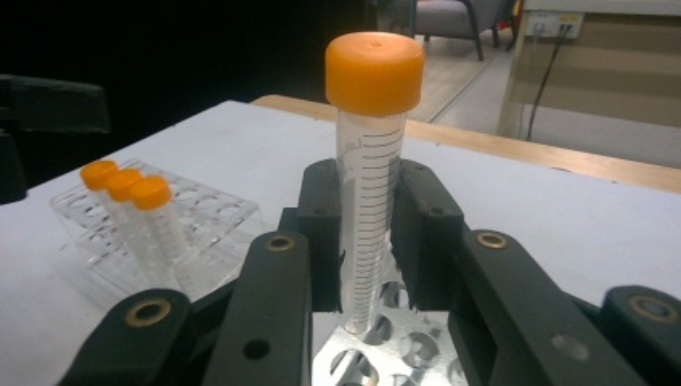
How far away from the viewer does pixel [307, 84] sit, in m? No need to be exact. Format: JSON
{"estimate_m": 1.50}
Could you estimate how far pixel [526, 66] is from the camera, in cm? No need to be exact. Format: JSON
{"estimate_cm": 140}
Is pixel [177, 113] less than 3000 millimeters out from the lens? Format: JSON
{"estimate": true}
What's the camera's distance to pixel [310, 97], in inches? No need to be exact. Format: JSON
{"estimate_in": 61}
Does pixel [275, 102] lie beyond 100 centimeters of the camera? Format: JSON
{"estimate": false}
